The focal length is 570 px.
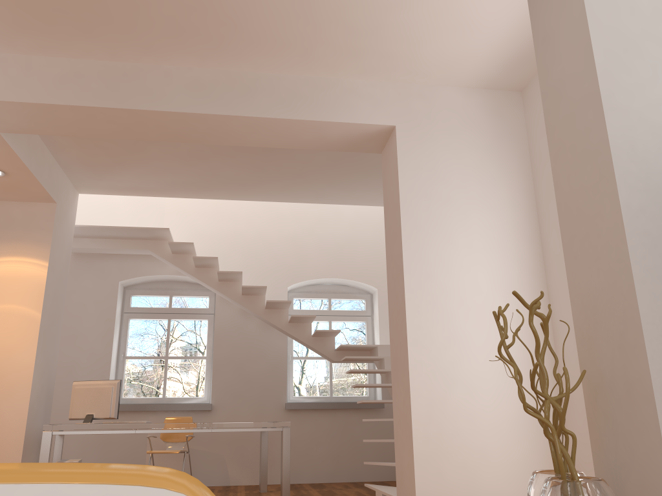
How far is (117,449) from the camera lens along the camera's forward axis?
7176mm

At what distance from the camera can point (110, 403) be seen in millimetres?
5554

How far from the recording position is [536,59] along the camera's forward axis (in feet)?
7.71

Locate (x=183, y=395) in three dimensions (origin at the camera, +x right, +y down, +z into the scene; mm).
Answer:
(-2440, 2440, 9469)

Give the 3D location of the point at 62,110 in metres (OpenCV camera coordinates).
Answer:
(-2.02, -1.03, 4.31)

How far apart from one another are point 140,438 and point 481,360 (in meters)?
4.96

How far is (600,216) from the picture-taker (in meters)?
1.89

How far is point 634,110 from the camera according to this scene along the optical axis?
191cm

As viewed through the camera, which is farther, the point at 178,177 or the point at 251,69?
the point at 178,177

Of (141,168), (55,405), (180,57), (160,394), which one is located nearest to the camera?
(180,57)

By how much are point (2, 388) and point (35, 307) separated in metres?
0.81

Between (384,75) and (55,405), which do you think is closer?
(384,75)

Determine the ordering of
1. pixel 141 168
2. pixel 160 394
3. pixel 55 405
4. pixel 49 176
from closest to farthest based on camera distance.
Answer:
pixel 49 176, pixel 141 168, pixel 55 405, pixel 160 394

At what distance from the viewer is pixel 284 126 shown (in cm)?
458

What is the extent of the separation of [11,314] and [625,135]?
5.68m

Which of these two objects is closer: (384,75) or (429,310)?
(429,310)

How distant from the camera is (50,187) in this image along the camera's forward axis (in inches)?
231

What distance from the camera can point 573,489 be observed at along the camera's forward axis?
150cm

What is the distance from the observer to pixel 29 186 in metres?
5.64

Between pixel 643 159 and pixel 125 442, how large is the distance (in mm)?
7010

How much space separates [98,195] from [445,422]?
6150mm

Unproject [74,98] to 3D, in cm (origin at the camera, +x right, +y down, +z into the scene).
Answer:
(-190, -111, 426)

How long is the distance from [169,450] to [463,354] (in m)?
4.25
